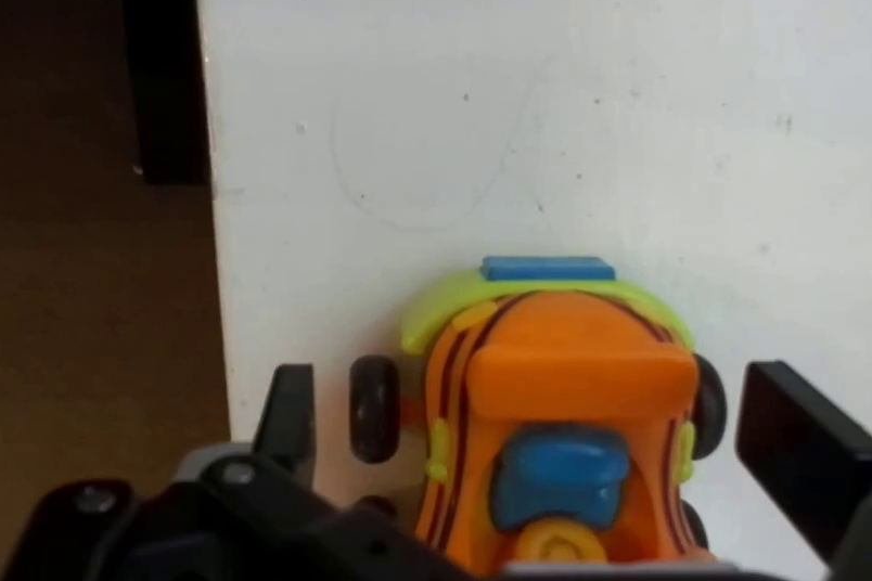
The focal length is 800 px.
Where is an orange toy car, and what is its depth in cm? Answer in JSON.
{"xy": [567, 410], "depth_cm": 16.1}
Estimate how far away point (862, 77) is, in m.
0.201
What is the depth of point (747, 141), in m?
0.204
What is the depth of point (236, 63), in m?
0.198
